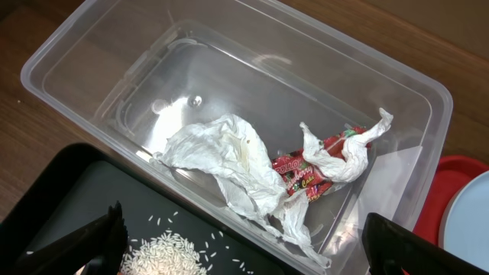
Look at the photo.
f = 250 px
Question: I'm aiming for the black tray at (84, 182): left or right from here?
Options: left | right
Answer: left

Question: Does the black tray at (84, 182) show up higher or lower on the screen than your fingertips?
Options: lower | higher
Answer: higher

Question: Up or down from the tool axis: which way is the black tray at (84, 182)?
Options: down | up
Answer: down

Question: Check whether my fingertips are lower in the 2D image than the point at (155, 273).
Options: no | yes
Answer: no

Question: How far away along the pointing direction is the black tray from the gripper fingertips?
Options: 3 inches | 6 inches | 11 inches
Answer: 6 inches

